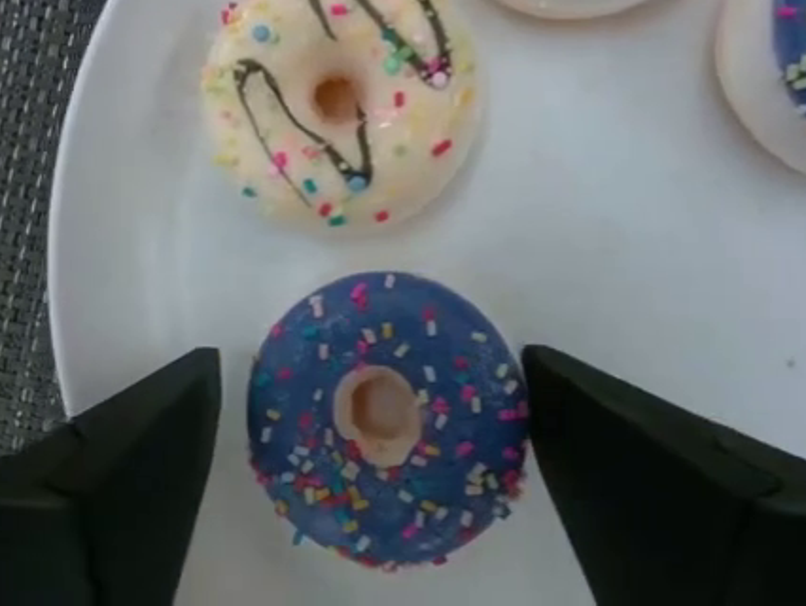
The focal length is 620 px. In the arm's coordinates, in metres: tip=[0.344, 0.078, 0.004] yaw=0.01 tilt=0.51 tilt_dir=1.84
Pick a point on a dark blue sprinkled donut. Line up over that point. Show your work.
Dark blue sprinkled donut: pixel (386, 411)
Going straight down, the gripper lands at: (377, 378)
Error right in the picture ≈ 0.003 m
Error up in the picture ≈ -0.005 m
Picture right, in the arm's axes = (cos(yaw), sin(yaw)) = (cos(0.01), sin(0.01)) = (1.000, 0.010)
Picture up, in the arm's axes = (-sin(yaw), cos(yaw)) = (-0.010, 1.000)
Move = error right * picture right + error up * picture up = 0.003 * (1.000, 0.010) + (-0.005) * (-0.010, 1.000) = (0.003, -0.005) m
New position = tip + move = (0.344, 0.078) + (0.003, -0.005) = (0.347, 0.073) m
Distance to move = sqrt(0.003^2 + (-0.005)^2) = 0.006 m
Lined up to begin with (within 0.02 m)? 0.006 < 0.02, so yes
